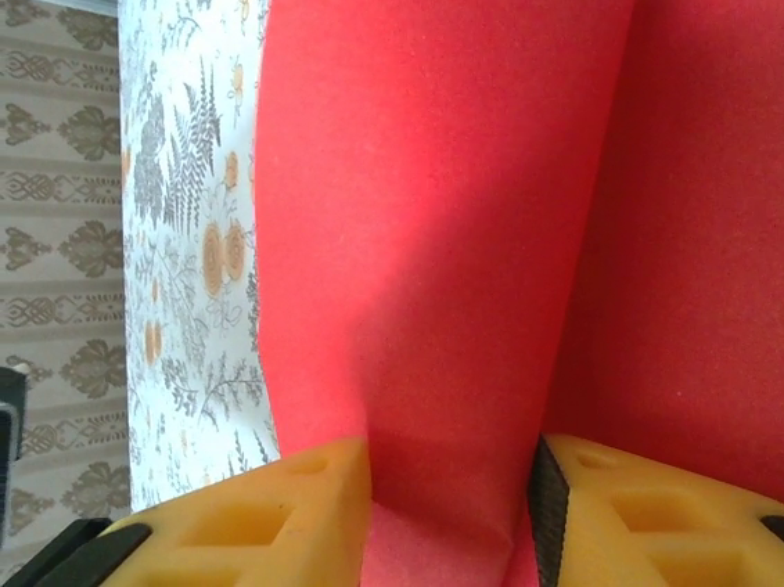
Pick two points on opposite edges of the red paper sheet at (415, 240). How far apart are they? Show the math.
True size: about 4.8 cm
Endpoints: (256, 216), (573, 265)
Apparent size = sqrt((573 - 256)^2 + (265 - 216)^2) = 321 px
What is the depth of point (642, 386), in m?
0.088
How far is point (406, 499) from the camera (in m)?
0.091
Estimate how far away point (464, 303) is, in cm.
7.6
